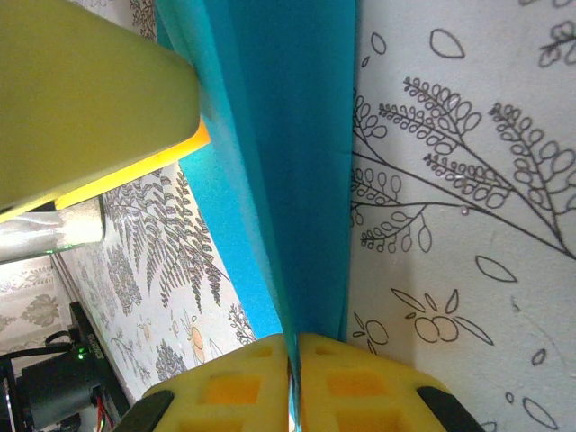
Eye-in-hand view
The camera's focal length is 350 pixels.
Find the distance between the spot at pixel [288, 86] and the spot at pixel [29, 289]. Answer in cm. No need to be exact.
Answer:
around 72 cm
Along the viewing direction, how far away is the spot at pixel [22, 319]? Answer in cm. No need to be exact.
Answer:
around 61 cm
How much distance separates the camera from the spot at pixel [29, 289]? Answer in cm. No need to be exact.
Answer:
around 60 cm
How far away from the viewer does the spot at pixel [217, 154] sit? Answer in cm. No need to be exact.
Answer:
around 10 cm
